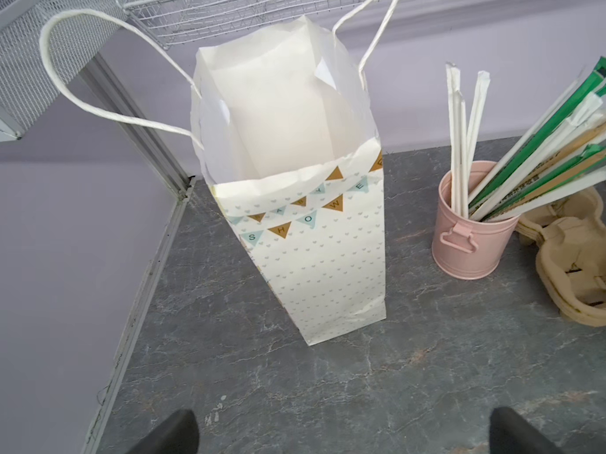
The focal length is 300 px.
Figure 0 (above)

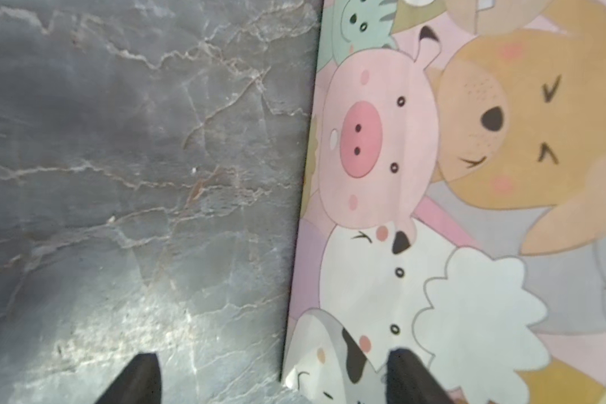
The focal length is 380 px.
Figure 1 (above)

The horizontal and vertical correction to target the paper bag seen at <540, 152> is 81 mm to the right and 39 mm up.
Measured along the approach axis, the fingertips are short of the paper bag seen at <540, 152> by 38 mm.
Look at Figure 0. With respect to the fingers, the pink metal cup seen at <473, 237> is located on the right.
